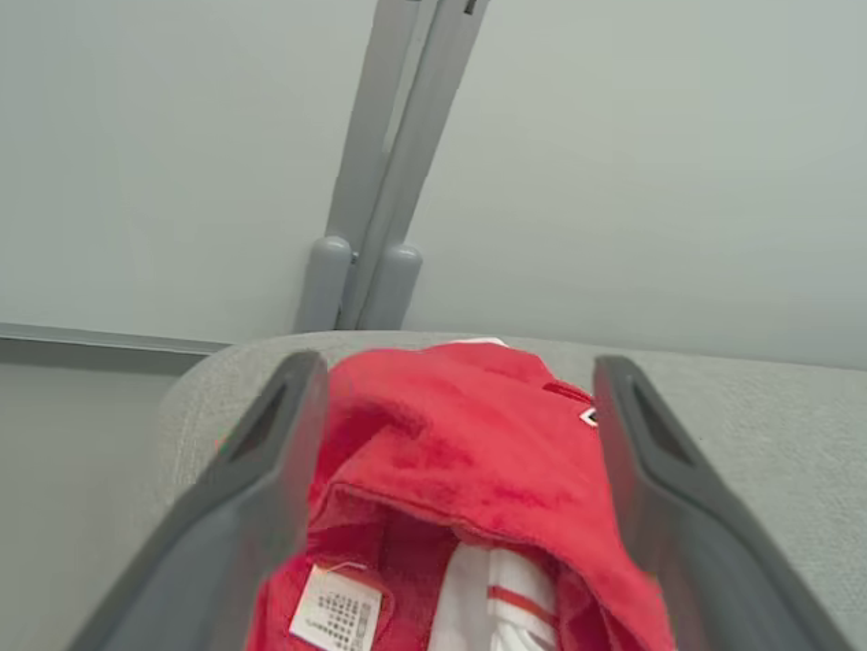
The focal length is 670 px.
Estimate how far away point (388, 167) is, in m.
0.61
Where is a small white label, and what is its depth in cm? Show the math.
Pixel: (337, 613)
Endpoints: (299, 600), (375, 630)
Apparent span = √((375 − 299)² + (630 − 600)²) = 82 px
Physical span ≈ 2.6 cm
Distance from the camera = focal length × physical span ÷ apparent span = 670 × 2.6 ÷ 82 = 21.2 cm
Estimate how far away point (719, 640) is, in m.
0.06
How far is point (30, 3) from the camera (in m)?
0.47
